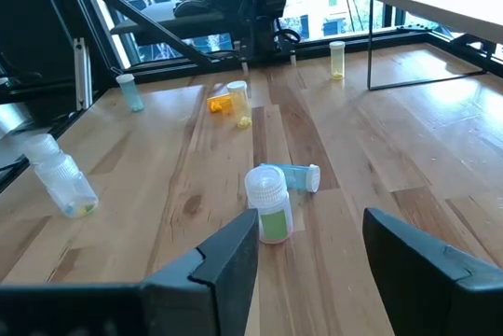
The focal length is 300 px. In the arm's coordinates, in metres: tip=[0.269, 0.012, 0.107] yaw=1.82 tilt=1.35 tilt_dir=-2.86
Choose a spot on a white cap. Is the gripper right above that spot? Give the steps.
White cap: pixel (40, 147)
Spot straight below the gripper: below the image
Gap right in the image ≈ -0.292 m
Gap up in the image ≈ 0.205 m
Image right, in the arm's axes = (cos(yaw), sin(yaw)) = (cos(1.82), sin(1.82)) = (-0.247, 0.969)
Image up, in the arm's axes = (-sin(yaw), cos(yaw)) = (-0.969, -0.247)
Move = gap right · image right + gap up · image up = -0.292 · (-0.247, 0.969) + 0.205 · (-0.969, -0.247) = (-0.127, -0.334) m
New position = tip + move = (0.269, 0.012) + (-0.127, -0.334) = (0.142, -0.322) m
Distance to move = √((-0.127)² + (-0.334)²) = 0.357 m
Lined up (within 0.02 m)? 0.357 ≥ 0.02, so no
